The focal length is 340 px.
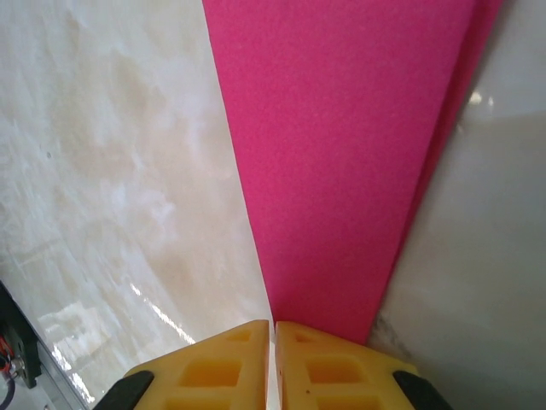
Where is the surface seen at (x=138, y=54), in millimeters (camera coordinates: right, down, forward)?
(-42, -48, 103)

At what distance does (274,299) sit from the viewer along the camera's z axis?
8.8cm

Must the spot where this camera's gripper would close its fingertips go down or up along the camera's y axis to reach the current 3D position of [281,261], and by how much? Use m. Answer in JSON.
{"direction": "up", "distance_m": 0.022}

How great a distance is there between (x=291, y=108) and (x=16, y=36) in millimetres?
168

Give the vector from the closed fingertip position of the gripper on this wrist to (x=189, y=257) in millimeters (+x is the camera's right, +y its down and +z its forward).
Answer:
(-28, -19, 18)

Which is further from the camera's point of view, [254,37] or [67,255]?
[67,255]

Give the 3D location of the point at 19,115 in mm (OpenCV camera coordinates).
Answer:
(-138, -51, 181)

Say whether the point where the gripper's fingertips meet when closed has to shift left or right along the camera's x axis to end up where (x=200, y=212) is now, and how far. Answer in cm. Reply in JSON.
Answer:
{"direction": "left", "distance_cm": 2.3}

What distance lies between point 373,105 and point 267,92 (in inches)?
0.97

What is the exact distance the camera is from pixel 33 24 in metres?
0.146

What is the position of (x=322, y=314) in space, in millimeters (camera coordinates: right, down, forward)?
(12, 26, 81)

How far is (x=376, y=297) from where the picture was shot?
0.071 metres

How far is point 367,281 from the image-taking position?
0.236 feet

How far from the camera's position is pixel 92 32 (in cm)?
11.8

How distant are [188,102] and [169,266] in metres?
0.059

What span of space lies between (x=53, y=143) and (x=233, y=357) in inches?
5.79

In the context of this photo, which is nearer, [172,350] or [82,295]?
[172,350]

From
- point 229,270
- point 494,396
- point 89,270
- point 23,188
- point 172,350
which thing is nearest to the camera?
point 494,396

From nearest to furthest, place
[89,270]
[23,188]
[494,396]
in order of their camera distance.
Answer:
[494,396], [89,270], [23,188]

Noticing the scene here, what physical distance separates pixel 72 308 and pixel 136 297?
0.089 m

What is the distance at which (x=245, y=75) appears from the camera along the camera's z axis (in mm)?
78

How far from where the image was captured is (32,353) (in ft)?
0.948

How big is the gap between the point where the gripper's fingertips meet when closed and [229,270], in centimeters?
2.3

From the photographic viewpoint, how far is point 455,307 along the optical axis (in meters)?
0.061

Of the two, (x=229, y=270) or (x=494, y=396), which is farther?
(x=229, y=270)

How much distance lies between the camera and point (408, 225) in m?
0.065

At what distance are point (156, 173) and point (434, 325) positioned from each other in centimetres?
9.1
